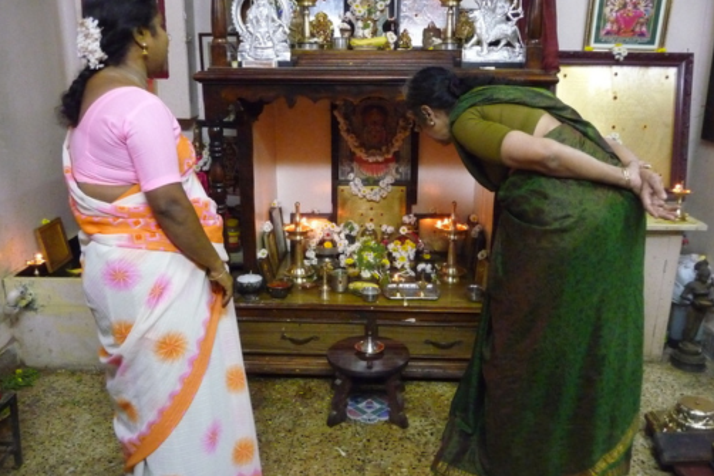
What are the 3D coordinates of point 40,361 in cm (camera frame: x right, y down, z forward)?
(-152, 59, 296)

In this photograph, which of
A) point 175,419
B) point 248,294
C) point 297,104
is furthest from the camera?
point 297,104

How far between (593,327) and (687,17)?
213 cm

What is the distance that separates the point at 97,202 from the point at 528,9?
6.80ft

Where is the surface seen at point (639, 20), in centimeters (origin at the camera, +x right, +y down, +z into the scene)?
(144, -111, 315)

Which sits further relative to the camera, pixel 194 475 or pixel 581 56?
pixel 581 56

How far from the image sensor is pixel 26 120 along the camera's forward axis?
2991 millimetres

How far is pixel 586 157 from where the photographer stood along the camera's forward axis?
1.77m

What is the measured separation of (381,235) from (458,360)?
3.02ft

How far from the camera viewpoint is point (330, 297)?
2919 millimetres

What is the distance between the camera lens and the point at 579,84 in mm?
3198

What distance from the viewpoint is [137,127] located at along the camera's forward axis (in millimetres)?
1534

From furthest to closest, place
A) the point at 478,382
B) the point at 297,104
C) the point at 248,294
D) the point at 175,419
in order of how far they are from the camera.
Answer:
the point at 297,104, the point at 248,294, the point at 478,382, the point at 175,419

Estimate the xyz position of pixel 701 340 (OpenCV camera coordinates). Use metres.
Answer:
(1.78, 0.53, 3.19)

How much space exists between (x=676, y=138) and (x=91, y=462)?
3.11 metres

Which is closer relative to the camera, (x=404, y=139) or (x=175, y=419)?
(x=175, y=419)

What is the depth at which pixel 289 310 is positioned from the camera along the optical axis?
9.34 ft

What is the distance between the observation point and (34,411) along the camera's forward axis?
8.65 feet

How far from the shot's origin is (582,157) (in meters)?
1.77

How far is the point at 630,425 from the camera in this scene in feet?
6.66

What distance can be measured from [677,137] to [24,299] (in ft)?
10.9

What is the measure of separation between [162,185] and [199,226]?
176 millimetres
